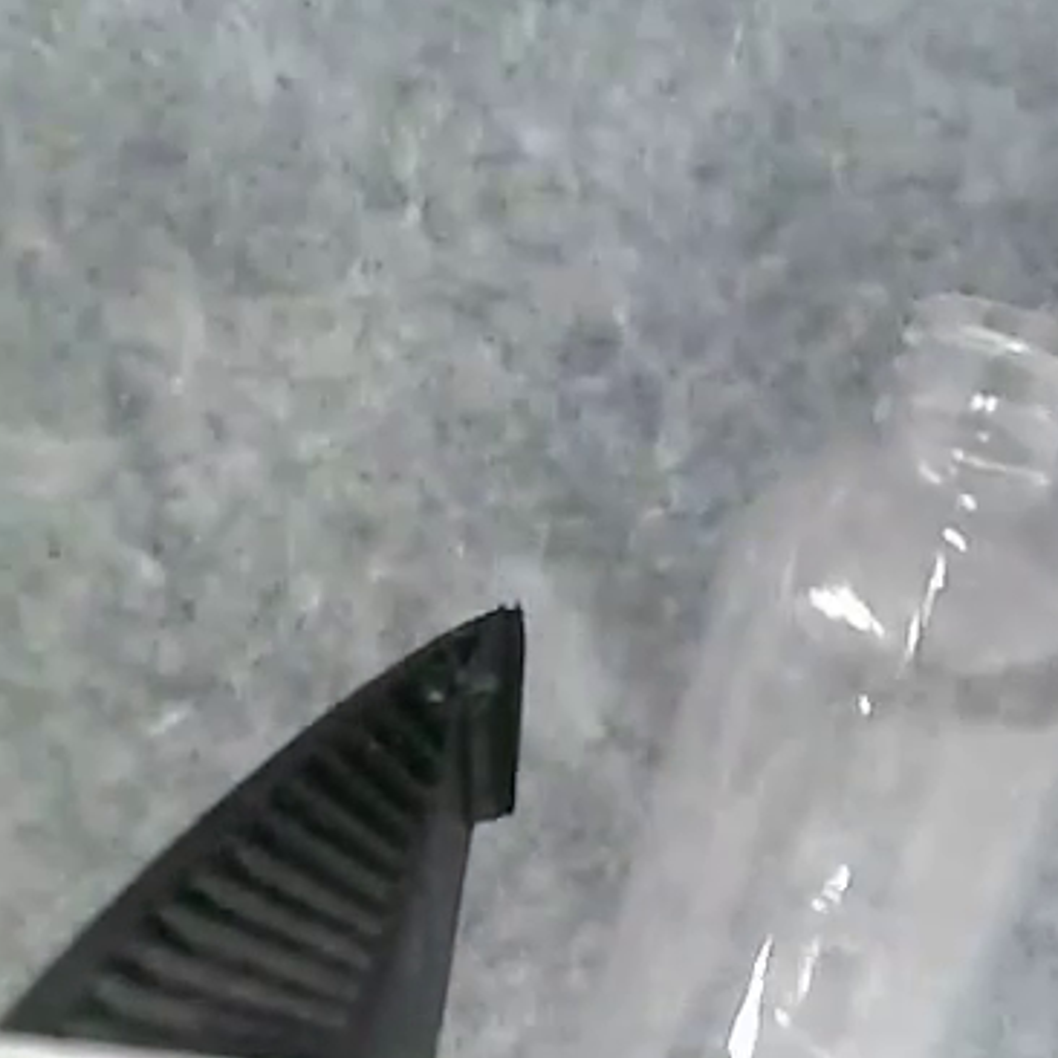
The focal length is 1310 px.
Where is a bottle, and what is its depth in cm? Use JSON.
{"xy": [897, 692], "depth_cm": 16.9}
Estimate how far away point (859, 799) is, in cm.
17.5
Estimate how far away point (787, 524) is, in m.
0.159
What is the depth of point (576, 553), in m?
0.159
